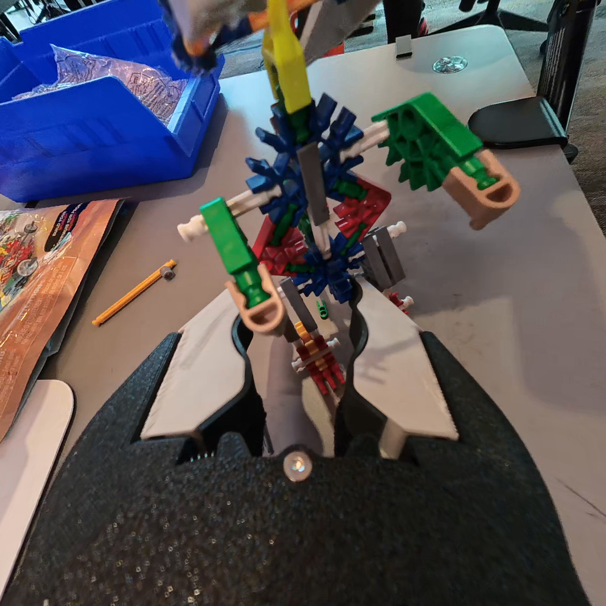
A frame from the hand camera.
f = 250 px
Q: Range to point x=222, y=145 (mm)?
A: Around 310 millimetres.
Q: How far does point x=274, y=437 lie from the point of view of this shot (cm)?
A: Around 16.0 centimetres.
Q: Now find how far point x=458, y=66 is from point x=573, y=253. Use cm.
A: Around 25.9 centimetres.
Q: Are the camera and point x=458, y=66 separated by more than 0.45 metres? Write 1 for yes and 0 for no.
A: 0
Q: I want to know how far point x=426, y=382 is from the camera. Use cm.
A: Around 7.3 centimetres.
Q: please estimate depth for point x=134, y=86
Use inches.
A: Around 12.1 inches.
